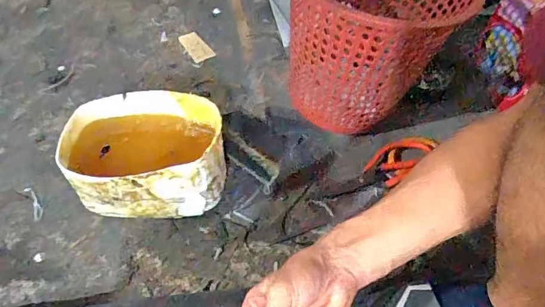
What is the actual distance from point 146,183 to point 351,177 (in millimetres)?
299

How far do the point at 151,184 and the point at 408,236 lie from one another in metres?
0.29

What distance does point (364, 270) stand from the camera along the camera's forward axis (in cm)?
38.0

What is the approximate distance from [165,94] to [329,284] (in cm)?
32.6

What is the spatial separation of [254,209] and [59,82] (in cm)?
42.4

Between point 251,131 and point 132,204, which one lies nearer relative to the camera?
point 132,204

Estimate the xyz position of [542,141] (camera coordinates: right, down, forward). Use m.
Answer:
(0.136, -0.006, 0.209)

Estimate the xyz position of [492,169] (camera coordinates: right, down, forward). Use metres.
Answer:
(0.202, 0.015, 0.381)

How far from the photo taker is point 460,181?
388 mm

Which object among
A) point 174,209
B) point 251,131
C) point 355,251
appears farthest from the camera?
point 251,131

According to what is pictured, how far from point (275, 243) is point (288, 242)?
17 mm

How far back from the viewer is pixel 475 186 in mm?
384

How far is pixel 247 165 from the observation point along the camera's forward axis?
600 millimetres

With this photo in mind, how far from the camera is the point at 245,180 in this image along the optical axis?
1.957ft

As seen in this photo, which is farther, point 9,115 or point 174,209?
point 9,115

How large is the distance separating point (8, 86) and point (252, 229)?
1.613ft

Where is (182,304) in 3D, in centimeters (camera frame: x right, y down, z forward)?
(-11.0, 18.5, 50.5)

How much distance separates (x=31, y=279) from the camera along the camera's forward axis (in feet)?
1.71

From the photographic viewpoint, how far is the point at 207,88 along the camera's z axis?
0.72 metres

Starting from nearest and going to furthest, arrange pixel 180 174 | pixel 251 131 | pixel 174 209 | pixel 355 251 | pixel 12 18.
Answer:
pixel 355 251 < pixel 180 174 < pixel 174 209 < pixel 251 131 < pixel 12 18

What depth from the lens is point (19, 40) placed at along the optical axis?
0.77 metres

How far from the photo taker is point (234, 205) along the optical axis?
23.02 inches

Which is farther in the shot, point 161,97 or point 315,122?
point 315,122
